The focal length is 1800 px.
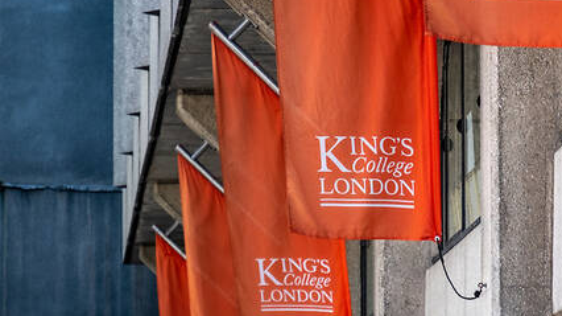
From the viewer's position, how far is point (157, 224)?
1314 inches

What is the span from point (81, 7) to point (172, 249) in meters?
12.1

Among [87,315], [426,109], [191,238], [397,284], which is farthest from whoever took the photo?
[87,315]

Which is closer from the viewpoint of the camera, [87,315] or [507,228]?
[507,228]

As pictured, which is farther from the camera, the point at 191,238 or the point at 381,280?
the point at 191,238

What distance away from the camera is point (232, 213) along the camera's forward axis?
56.8 feet

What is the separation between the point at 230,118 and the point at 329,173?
459cm

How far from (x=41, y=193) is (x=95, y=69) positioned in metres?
3.00

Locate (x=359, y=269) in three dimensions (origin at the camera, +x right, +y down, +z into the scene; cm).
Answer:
(103, 146, 2366)

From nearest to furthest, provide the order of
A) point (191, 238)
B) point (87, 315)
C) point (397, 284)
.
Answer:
1. point (397, 284)
2. point (191, 238)
3. point (87, 315)

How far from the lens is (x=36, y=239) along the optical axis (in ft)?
124

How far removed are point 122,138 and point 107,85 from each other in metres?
3.05

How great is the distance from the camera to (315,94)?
1270 cm

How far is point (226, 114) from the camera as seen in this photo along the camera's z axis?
17.2 m

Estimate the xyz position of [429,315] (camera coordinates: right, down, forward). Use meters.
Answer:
(1.43, 1.51, 17.27)

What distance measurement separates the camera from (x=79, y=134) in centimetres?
3859

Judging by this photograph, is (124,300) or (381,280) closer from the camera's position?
(381,280)

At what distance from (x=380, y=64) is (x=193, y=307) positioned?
9.36m

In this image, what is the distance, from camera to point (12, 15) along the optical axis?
38711 millimetres

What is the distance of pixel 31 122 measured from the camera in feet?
126

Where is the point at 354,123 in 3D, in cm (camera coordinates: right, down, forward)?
(52, -24, 1267)

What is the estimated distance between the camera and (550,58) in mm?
13246

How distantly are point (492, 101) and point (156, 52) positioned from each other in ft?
44.6
